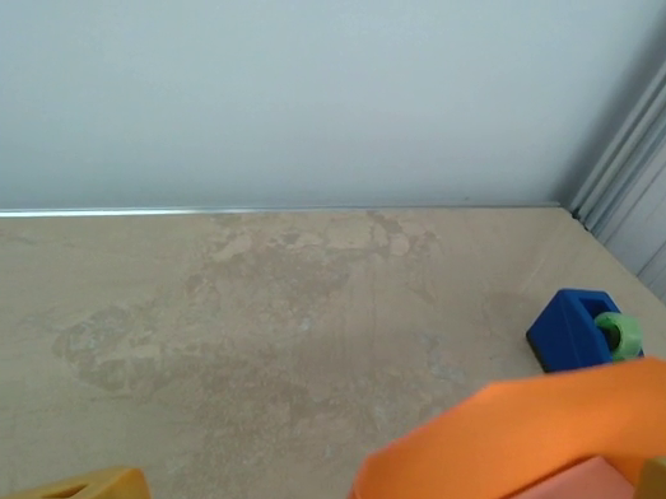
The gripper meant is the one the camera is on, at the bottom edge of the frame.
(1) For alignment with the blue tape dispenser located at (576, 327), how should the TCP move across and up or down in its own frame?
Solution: right by 6.6 inches, down by 5.5 inches
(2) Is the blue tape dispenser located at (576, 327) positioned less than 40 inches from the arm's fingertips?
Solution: yes
